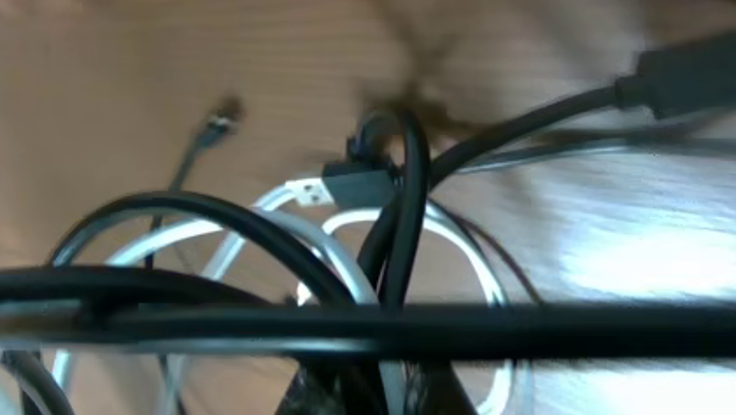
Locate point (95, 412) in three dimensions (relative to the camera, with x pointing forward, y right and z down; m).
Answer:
(0.491, -0.237, 0.178)

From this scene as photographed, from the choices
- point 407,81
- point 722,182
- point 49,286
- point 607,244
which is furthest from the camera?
point 407,81

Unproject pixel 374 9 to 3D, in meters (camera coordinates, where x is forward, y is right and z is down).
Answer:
(0.171, 0.002, -0.060)

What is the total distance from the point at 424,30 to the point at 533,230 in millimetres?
66

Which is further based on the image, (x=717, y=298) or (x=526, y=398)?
(x=526, y=398)

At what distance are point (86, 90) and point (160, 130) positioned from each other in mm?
64

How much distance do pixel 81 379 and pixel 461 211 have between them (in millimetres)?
435

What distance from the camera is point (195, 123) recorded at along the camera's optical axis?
0.815ft

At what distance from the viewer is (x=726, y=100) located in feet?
0.408

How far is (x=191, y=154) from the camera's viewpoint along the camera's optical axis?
25.9 centimetres

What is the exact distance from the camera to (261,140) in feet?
0.738

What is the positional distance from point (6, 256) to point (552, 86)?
51.3 cm

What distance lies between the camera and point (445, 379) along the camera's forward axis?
3.16 inches

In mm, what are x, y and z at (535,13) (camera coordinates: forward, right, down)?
(143, 42, -49)

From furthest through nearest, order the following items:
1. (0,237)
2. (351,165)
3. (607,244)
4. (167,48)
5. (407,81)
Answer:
(0,237) > (167,48) > (351,165) > (407,81) > (607,244)

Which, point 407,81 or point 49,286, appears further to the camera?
point 407,81

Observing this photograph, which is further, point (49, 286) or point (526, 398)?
point (526, 398)

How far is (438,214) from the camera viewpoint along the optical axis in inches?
7.23

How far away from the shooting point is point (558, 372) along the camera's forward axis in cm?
17.9

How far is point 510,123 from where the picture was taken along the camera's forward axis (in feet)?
0.499

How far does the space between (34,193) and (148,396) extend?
0.166 metres

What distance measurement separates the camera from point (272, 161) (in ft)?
0.740
